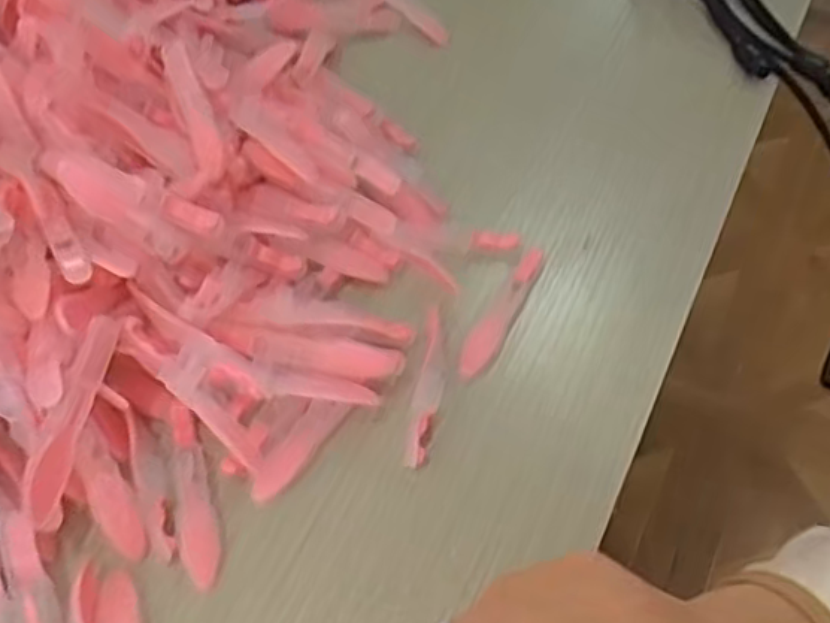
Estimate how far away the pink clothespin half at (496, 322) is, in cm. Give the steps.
Opposite edges: (537, 249), (463, 379)
Actual size ~ 6.8 cm
Size in pixels = sqrt((537 - 463)**2 + (379 - 249)**2) = 150 px
Focal length ~ 890 px
Distance = focal length * actual size / size in pixels = 890 * 6.8 / 150 = 40.3 cm
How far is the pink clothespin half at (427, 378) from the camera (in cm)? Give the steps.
Opposite edges: (439, 309), (407, 468)
Actual size ~ 6.8 cm
Size in pixels = sqrt((439 - 407)**2 + (468 - 309)**2) = 162 px
Distance = focal length * actual size / size in pixels = 890 * 6.8 / 162 = 37.4 cm
